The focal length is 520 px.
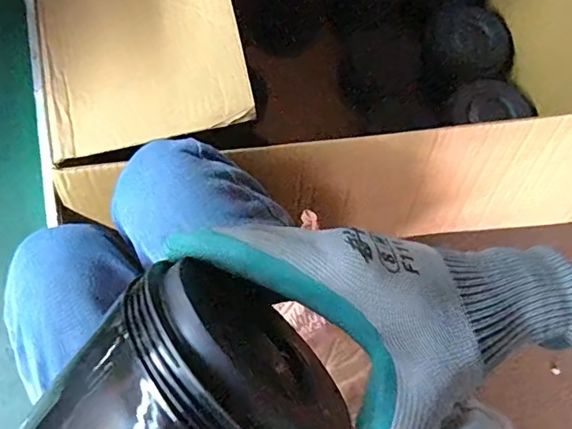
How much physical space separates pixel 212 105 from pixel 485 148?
300 mm

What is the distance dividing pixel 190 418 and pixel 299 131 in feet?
2.457

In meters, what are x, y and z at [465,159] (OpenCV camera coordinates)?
(0.195, -0.063, 0.591)

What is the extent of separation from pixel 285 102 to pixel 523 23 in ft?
1.227

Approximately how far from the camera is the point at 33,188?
0.542m

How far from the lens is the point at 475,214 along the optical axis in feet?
2.217

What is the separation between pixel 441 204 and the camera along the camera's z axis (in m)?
0.646

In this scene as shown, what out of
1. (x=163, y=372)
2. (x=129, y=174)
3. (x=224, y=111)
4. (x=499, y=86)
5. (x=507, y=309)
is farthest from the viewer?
(x=499, y=86)

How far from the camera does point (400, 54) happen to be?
33.30 inches

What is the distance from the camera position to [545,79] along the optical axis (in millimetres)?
771

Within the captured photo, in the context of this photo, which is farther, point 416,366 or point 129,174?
point 129,174

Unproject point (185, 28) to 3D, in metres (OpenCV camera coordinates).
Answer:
(-0.106, -0.194, 0.521)

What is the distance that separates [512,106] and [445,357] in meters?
0.689

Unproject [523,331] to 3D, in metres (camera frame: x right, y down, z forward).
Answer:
(0.106, 0.052, 0.248)

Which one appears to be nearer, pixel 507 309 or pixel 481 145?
pixel 507 309

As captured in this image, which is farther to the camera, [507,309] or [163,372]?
[507,309]

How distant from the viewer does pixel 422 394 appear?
21.9 centimetres

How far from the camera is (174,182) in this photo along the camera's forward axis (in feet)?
1.296

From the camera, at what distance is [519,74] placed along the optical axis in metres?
0.823

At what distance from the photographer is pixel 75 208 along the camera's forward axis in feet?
1.698

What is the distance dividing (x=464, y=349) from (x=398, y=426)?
0.151ft

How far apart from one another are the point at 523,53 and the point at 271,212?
0.575 metres

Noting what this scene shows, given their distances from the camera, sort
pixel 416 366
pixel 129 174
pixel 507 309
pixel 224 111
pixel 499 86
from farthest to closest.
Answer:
pixel 499 86
pixel 224 111
pixel 129 174
pixel 507 309
pixel 416 366
